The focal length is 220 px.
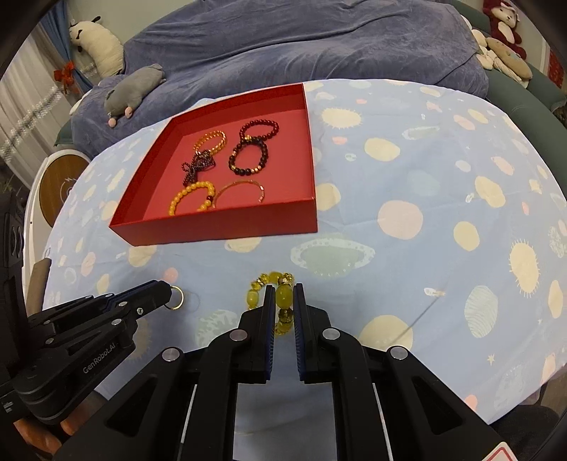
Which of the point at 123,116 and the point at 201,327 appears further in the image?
the point at 123,116

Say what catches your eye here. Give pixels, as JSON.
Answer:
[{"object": "yellow bead bracelet", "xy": [284, 297]}, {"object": "round wooden stool", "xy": [60, 184]}]

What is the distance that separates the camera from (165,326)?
185mm

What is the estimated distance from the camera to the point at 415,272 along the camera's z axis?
165 mm

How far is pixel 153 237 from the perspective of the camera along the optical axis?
0.220 m

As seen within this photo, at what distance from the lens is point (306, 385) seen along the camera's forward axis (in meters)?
0.140

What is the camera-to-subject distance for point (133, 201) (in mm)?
246

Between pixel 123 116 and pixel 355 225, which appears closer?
pixel 355 225

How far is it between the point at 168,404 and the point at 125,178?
0.450 meters

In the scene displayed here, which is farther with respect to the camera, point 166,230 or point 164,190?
point 164,190

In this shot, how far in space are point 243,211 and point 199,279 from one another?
8.5 centimetres

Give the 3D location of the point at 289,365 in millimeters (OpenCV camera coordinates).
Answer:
(4, 99, 151)

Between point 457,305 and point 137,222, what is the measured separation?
0.317 metres

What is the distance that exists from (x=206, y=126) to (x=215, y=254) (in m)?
0.264

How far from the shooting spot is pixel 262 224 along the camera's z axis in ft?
0.633

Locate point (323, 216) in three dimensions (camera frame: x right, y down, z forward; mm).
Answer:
(37, -22, 211)

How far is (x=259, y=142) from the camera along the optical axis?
0.898 feet

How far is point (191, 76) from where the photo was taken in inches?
32.35
